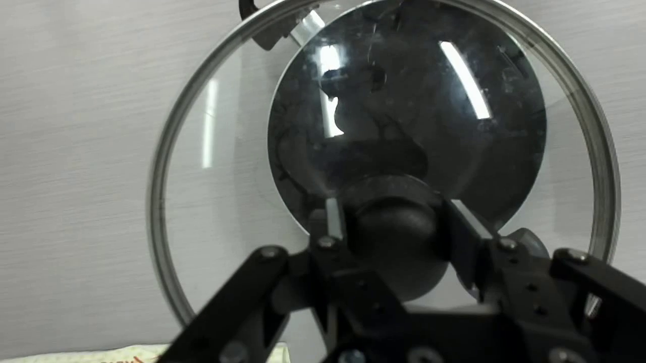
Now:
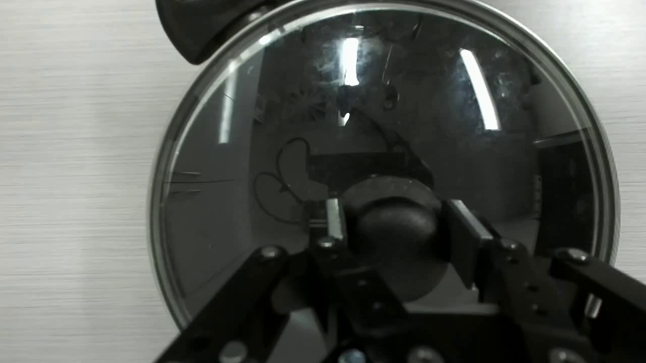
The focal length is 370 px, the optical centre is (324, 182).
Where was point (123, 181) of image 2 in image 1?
[215, 134]
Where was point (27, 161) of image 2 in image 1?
[146, 130]
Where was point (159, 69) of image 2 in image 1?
hidden
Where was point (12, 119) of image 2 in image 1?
[130, 102]
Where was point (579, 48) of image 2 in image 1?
out of view
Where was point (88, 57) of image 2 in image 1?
[173, 47]
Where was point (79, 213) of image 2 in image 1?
[189, 161]
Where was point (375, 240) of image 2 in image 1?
moved
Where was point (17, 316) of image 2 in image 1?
hidden
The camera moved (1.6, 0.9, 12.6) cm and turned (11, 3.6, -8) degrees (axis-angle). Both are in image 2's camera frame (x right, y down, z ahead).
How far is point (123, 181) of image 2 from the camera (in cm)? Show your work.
In image 1: (215, 134)
Lens distortion: small
Without the rotation = (215, 134) rotated by (-11, -3.6, 8) degrees = (193, 188)
Disparity in x = 193 - 123 = 70 px
Pixels from centre = 193 - 324 = -131 px
Depth = (focal length * move right - pixels from centre * move ahead) / disparity = (370 * 1.6 - (-131) * 12.6) / 70 = (592 - (-1650.6)) / 70 = 2242.6 / 70 = 32.0 cm
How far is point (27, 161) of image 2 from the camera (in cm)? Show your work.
In image 1: (146, 130)
Lens distortion: small
Without the rotation = (146, 130) rotated by (-11, -3.6, 8) degrees = (124, 174)
Disparity in x = 124 - 27 = 97 px
Pixels from centre = 124 - 324 = -200 px
Depth = (focal length * move right - pixels from centre * move ahead) / disparity = (370 * 1.6 - (-200) * 12.6) / 97 = (592 - (-2520)) / 97 = 3112 / 97 = 32.1 cm
